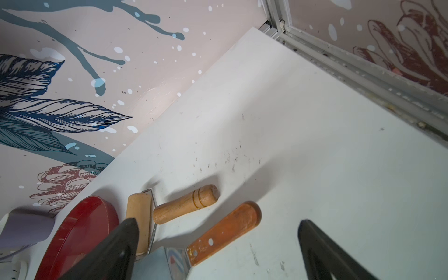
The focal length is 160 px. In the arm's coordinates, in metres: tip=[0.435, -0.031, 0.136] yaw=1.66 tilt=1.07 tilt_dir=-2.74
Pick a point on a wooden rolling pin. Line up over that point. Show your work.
Wooden rolling pin: at (201, 197)
Going straight down, the gripper lands at: (276, 231)
Error right in the picture ≈ -0.096 m
Error up in the picture ≈ 0.041 m
Picture right, in the arm's axes = (cos(yaw), sin(yaw)) = (cos(1.66), sin(1.66)) = (-0.089, 0.996)
Picture up, in the arm's axes = (-sin(yaw), cos(yaw)) = (-0.996, -0.089)
Move = error right × picture right + error up × picture up = -0.096 × (-0.089, 0.996) + 0.041 × (-0.996, -0.089) = (-0.032, -0.099) m
New position = tip + move = (0.435, -0.031) + (-0.032, -0.099) = (0.403, -0.130) m
Distance to move = √((-0.032)² + (-0.099)²) = 0.104 m
Lined up before the move (within 0.02 m)? 0.104 ≥ 0.02, so no
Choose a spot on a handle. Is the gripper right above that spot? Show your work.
Handle: at (243, 219)
Going straight down, the gripper lands at: (276, 231)
Error right in the picture ≈ -0.023 m
Error up in the picture ≈ 0.011 m
Picture right, in the arm's axes = (cos(yaw), sin(yaw)) = (cos(1.66), sin(1.66)) = (-0.089, 0.996)
Picture up, in the arm's axes = (-sin(yaw), cos(yaw)) = (-0.996, -0.089)
Move = error right × picture right + error up × picture up = -0.023 × (-0.089, 0.996) + 0.011 × (-0.996, -0.089) = (-0.009, -0.024) m
New position = tip + move = (0.435, -0.031) + (-0.009, -0.024) = (0.426, -0.055) m
Distance to move = √((-0.009)² + (-0.024)²) = 0.026 m
Lined up (within 0.02 m)? 0.026 ≥ 0.02, so no
